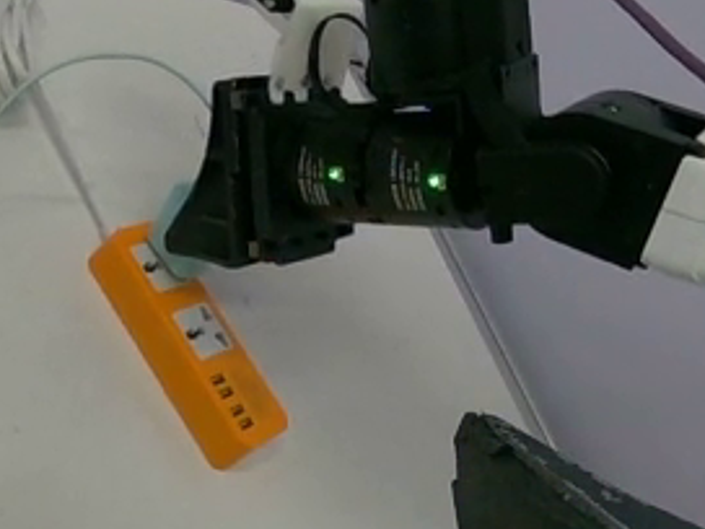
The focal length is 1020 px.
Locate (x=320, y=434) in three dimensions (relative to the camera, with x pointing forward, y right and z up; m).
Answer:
(0.685, -0.023, -0.115)

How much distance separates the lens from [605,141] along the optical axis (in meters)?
0.44

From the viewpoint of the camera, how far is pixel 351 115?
0.52 metres

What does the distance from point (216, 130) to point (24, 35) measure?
235 millimetres

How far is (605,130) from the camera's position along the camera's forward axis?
0.44 metres

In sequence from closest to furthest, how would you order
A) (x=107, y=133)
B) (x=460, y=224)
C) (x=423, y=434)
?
(x=460, y=224) → (x=107, y=133) → (x=423, y=434)

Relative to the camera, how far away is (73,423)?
0.55 metres

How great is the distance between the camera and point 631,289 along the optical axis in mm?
900

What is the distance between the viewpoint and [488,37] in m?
0.46

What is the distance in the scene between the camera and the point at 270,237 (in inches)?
21.10

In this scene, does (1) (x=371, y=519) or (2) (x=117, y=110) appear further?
(2) (x=117, y=110)

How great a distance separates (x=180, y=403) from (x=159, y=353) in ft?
0.11

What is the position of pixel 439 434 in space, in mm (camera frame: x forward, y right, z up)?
(779, 64, -129)

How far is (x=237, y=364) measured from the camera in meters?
0.62

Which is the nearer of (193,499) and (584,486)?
(584,486)

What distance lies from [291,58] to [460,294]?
0.43 m

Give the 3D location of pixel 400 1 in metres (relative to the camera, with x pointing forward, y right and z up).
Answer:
(0.464, 0.020, 0.117)

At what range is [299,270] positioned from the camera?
30.39 inches

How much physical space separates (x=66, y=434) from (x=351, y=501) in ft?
0.69

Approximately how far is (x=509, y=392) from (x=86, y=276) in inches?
16.03

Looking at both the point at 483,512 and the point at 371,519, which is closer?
the point at 483,512

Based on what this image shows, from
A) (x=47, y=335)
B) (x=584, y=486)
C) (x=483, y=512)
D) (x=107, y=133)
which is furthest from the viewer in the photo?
(x=107, y=133)

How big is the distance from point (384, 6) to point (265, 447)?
299 mm
